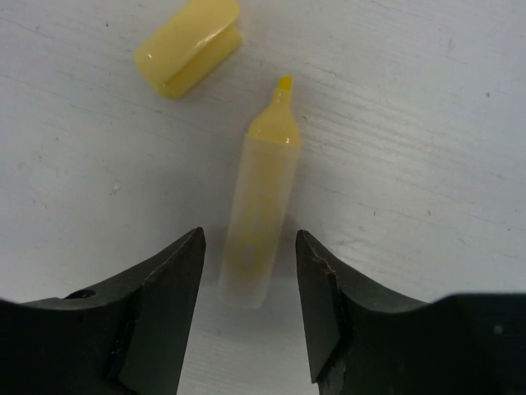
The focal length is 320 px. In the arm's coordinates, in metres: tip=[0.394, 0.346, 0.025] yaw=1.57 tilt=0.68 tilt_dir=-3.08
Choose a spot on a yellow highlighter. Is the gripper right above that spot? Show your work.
Yellow highlighter: at (271, 146)
Where the gripper would land: (249, 238)
Offset right in the image: about 0.009 m
Offset up in the image: about 0.042 m
Image right, in the arm's axes = (cos(yaw), sin(yaw)) = (cos(1.57), sin(1.57)) = (0.001, 1.000)
Image up, in the arm's axes = (-sin(yaw), cos(yaw)) = (-1.000, 0.001)
Move = offset right * image right + offset up * image up = 0.009 * (0.001, 1.000) + 0.042 * (-1.000, 0.001) = (-0.042, 0.009) m
New position = tip + move = (0.394, 0.346) + (-0.042, 0.009) = (0.352, 0.355) m
Length of the move = sqrt((-0.042)^2 + 0.009^2) = 0.043 m
Lined up (within 0.02 m)? 0.043 >= 0.02, so no
